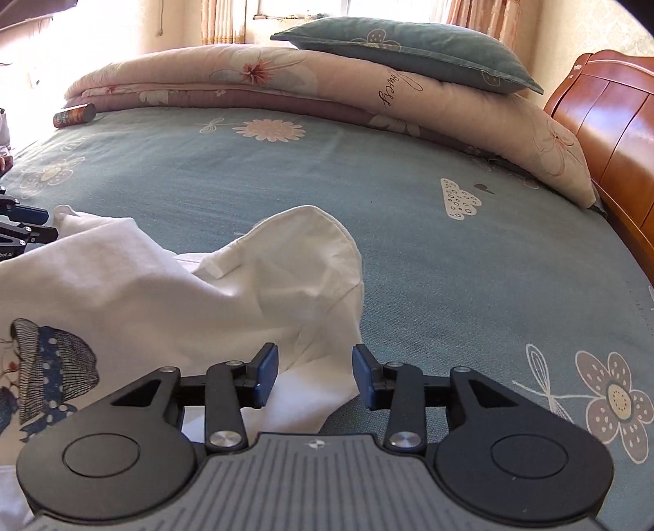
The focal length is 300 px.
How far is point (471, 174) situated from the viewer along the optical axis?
0.51 metres

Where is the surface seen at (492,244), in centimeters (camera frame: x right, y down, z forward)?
(22.4, -4.5, 34.0)

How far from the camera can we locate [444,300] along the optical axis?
0.866ft

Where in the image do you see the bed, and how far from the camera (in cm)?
(409,245), 31.5 cm

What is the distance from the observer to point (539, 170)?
1.758 ft

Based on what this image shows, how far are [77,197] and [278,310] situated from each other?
0.42 meters

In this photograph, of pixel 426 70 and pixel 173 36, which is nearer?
pixel 426 70

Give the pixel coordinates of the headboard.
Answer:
(613, 135)

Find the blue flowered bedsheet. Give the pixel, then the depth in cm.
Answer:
(368, 196), 38.6 cm

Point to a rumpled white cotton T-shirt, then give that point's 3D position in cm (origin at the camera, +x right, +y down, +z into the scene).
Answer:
[172,294], at (-6.6, 0.6, 12.8)

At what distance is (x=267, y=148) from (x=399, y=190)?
9.27 inches

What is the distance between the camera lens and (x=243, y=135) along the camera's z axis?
0.52 m

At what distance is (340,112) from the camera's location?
64.2 cm

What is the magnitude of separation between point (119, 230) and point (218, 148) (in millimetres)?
411

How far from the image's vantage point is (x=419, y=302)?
259mm

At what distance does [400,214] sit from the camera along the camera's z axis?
1.186ft

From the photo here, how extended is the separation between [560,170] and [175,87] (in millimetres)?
1065

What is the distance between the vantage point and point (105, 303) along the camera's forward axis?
0.11 metres

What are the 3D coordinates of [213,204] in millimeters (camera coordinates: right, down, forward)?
(-123, -92, 342)

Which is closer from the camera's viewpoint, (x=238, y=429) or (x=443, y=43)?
(x=238, y=429)
